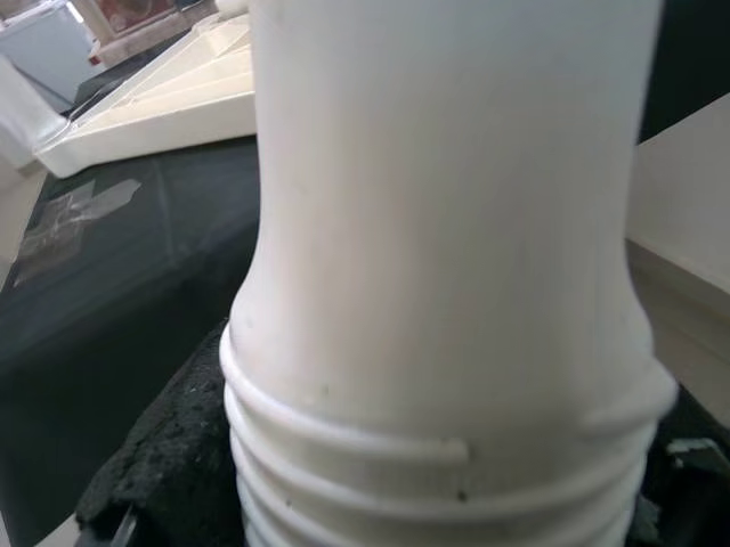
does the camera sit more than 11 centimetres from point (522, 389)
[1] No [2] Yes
[1]
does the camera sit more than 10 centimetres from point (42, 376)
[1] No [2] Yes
[2]
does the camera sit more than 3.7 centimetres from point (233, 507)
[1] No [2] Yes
[2]
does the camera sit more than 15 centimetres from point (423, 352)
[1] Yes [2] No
[2]
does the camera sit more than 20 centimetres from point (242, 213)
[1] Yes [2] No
[1]
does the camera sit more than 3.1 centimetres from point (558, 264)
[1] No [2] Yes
[2]
